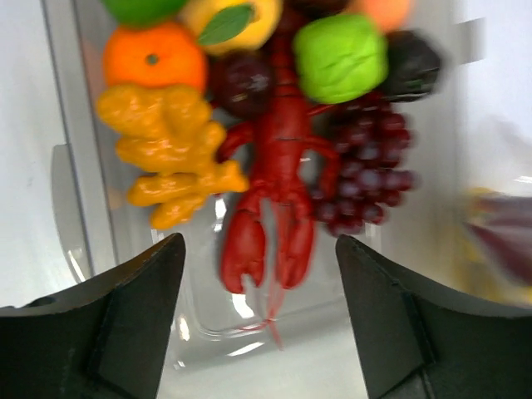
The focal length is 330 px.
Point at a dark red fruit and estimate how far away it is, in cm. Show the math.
Location: (243, 78)
Edges: (237, 116), (246, 51)
Size in pixels = sqrt((246 - 237)**2 + (116 - 51)**2) = 66 px
Actual size ~ 4.8 cm
Distance = focal length * actual size / size in pixels = 330 * 4.8 / 66 = 24.0 cm
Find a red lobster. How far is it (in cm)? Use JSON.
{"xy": [281, 136], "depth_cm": 27.8}
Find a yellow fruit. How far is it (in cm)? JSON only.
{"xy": [198, 12], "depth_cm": 22.6}
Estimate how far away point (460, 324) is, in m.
0.060
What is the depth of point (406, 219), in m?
0.388
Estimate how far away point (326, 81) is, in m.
0.247
